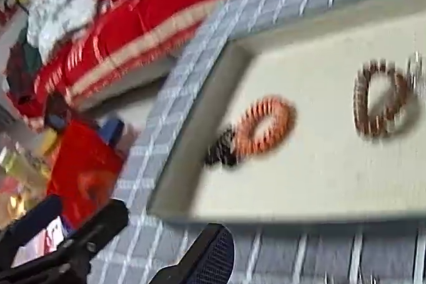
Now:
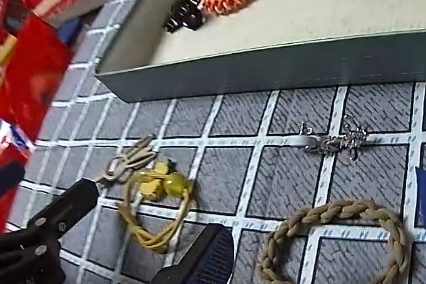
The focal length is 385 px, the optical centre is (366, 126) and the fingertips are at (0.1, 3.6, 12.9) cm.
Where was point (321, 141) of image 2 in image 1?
out of view
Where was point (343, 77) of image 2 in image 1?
[359, 230]
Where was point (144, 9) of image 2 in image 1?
[184, 140]
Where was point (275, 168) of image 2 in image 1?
out of view
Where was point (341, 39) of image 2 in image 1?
[354, 209]
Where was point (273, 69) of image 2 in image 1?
[301, 223]
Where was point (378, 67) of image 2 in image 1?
[387, 226]
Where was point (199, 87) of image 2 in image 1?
[239, 227]
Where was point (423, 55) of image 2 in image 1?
[420, 221]
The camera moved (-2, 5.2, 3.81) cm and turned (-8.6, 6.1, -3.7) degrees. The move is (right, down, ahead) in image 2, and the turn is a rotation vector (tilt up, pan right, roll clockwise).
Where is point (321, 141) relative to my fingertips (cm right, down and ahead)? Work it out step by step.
In image 1: out of view, so can't triangulate
Estimated depth ≈ 18.0 cm
Right of the camera = (x - centre x) × depth / focal length = (321 - 366) × 18.0 / 385 = -2.1 cm
Down from the camera = (y - centre y) × depth / focal length = (141 - 126) × 18.0 / 385 = 0.7 cm
Offset = (right, down, depth) - fingertips = (-2.1, 0.7, 18.0) - (0.1, 3.6, 12.9) = (-2.2, -2.9, 5.1) cm
Would closing now pinch that exact spot? no
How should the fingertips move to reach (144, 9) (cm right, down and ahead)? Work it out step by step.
In image 1: (184, 140)
Lens distortion: too large to triangulate
Estimated depth ≈ 25.9 cm
Right of the camera ≈ -17.6 cm
Down from the camera ≈ -9.3 cm
Offset = (right, down, depth) - fingertips = (-17.6, -9.3, 25.9) - (0.1, 3.6, 12.9) = (-17.7, -12.9, 13.0) cm
Would closing now pinch that exact spot? no
